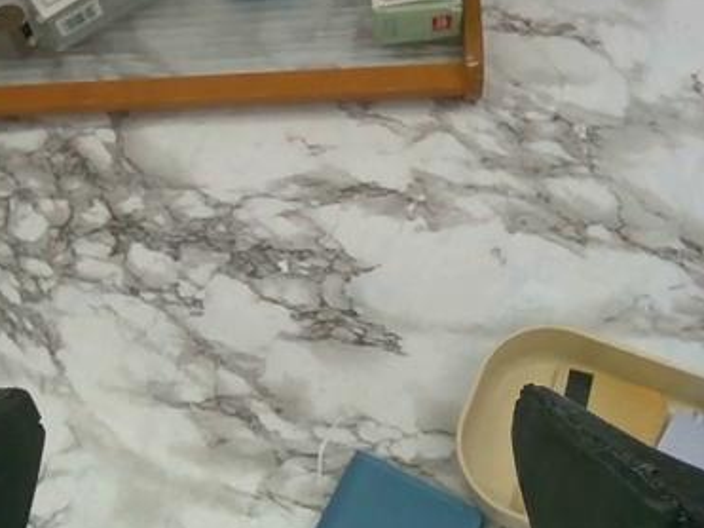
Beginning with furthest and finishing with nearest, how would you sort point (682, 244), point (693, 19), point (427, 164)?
point (693, 19) → point (427, 164) → point (682, 244)

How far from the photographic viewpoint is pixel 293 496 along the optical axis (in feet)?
1.435

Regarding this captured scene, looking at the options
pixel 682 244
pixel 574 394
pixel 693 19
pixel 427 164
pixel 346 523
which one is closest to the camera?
pixel 346 523

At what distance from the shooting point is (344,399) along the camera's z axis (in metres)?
0.460

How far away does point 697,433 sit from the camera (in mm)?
427

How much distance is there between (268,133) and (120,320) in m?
0.157

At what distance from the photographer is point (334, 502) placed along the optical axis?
0.417 meters

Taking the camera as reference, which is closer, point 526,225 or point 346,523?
point 346,523

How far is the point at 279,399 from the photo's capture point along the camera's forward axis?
18.22 inches

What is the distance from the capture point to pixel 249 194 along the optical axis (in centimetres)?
52.6

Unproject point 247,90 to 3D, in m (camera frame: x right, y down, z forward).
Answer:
(-0.069, -0.112, 0.537)

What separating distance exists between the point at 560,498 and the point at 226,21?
0.528 metres

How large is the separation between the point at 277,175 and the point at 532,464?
41.3cm

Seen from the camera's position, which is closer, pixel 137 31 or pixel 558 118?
pixel 558 118

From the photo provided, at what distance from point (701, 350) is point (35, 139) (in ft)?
1.449

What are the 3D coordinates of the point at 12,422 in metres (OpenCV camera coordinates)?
(-0.056, 0.026, 0.131)

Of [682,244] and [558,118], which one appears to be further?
[558,118]

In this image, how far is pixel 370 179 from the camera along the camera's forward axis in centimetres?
52.4

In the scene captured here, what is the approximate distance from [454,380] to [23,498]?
345 mm

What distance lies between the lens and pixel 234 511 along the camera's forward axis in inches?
17.16

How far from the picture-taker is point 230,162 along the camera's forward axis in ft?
1.766

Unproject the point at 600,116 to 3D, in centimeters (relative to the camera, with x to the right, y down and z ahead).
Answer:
(15.6, -9.2, 53.4)
